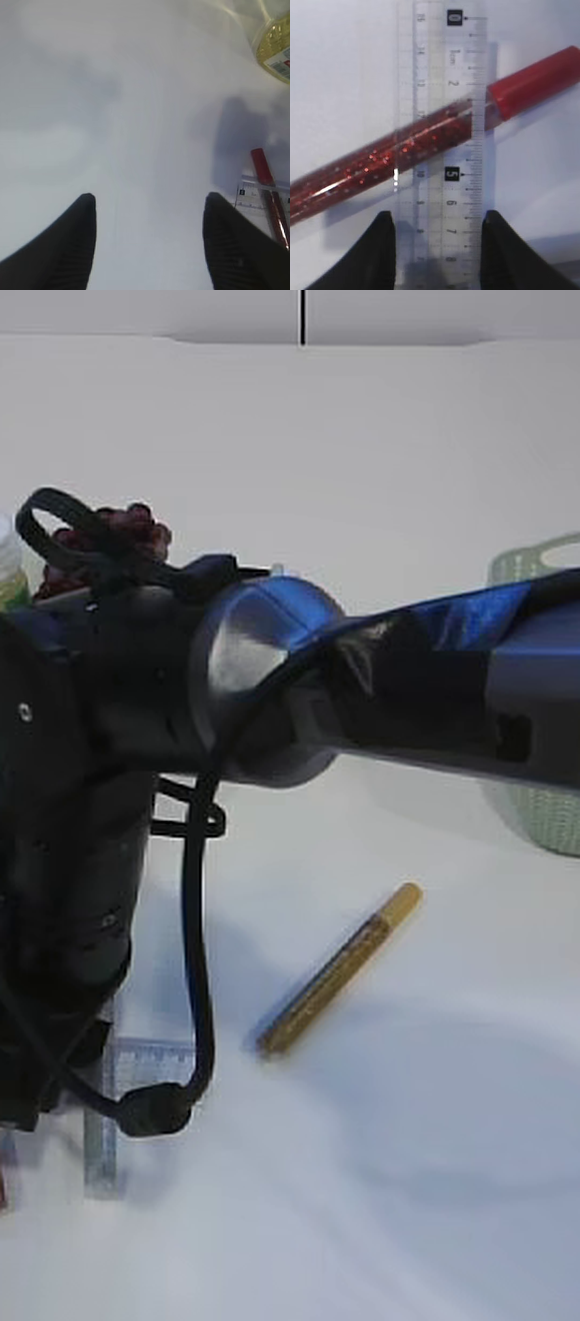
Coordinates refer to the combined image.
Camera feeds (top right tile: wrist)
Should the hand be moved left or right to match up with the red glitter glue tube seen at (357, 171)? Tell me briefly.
Hmm, left.
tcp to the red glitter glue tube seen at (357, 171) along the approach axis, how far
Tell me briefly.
Looks like 0.7 cm.
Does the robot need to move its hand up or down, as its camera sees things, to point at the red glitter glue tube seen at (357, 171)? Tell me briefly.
Move the hand up.
